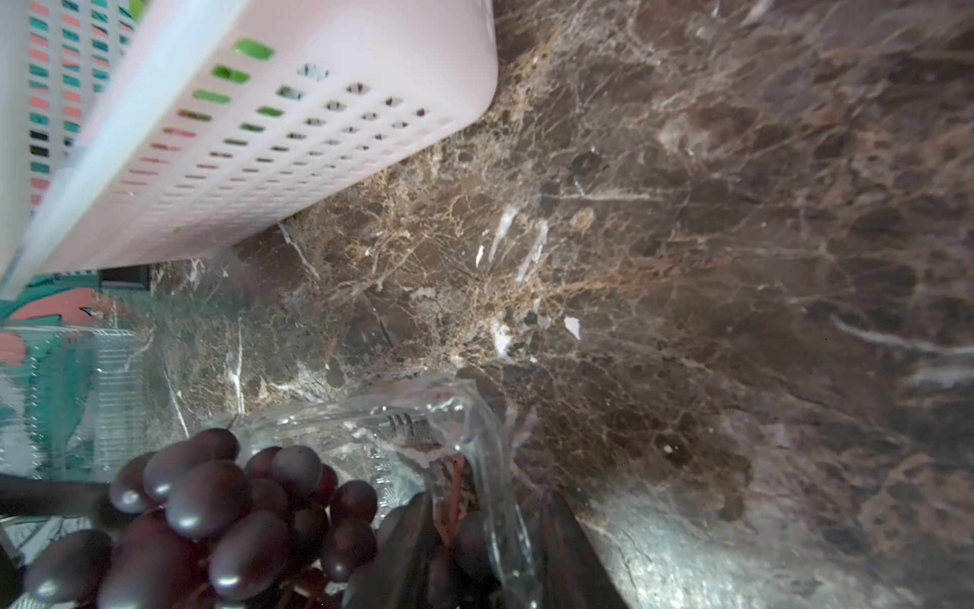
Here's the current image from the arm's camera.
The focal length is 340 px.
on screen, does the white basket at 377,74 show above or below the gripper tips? above
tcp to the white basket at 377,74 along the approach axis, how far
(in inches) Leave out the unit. 1.8
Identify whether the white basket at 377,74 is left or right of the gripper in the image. left
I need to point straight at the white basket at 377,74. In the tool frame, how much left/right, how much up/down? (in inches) 1.2 left and 4.0 up
